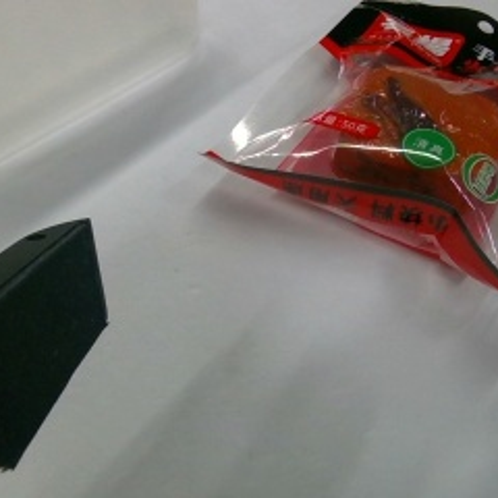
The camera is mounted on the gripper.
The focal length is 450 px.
Estimate the distance between the camera and the packet at (391, 129). Use mm.
151 millimetres
Estimate the distance between the camera and the green round sticker at (430, 150). Use mm.
144 millimetres
Looking at the green round sticker at (430, 150), how wide is it in mm?
17 millimetres
